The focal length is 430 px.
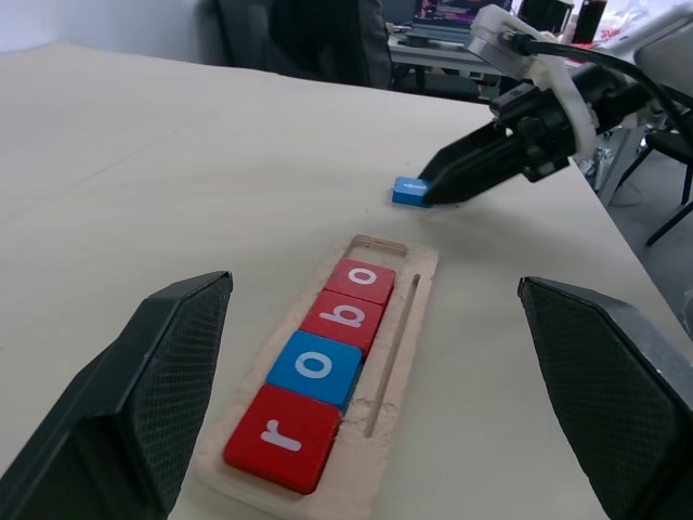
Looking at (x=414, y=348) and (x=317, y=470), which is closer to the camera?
(x=317, y=470)

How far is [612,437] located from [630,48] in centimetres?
29.5

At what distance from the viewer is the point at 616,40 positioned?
0.273 metres

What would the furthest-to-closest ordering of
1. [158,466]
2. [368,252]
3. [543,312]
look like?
[368,252] → [543,312] → [158,466]

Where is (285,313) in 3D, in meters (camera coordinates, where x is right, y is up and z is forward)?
(-0.030, -0.025, 0.213)

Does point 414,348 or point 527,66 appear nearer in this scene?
point 414,348

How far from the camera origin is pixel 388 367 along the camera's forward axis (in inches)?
6.91

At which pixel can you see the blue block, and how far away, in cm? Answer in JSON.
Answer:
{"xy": [412, 192], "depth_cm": 30.6}

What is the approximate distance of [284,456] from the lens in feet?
0.425

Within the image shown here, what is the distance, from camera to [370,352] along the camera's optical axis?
0.179 m

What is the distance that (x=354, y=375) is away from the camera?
0.162m

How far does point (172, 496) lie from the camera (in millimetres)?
70

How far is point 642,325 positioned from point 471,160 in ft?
0.780

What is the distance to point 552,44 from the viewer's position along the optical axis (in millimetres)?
257

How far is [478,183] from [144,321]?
263 millimetres

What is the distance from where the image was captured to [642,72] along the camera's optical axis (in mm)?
251

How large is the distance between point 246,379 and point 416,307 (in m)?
0.089

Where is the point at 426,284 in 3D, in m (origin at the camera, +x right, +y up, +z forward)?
(0.043, -0.011, 0.229)
